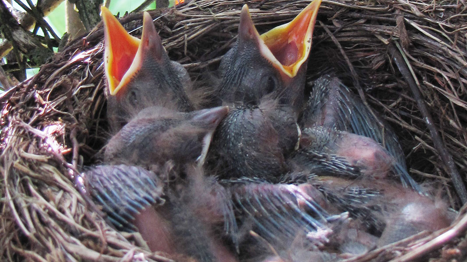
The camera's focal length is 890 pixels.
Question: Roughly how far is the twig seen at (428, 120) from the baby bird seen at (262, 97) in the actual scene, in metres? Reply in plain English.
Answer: A straight line from the twig seen at (428, 120) to the baby bird seen at (262, 97) would be 0.044 meters long.

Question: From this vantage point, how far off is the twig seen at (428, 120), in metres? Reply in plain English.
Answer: From where the picture was taken, the twig seen at (428, 120) is about 0.219 meters away.

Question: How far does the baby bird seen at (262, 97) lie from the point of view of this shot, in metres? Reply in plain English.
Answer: Along the camera's viewing axis, the baby bird seen at (262, 97) is 0.235 meters out.

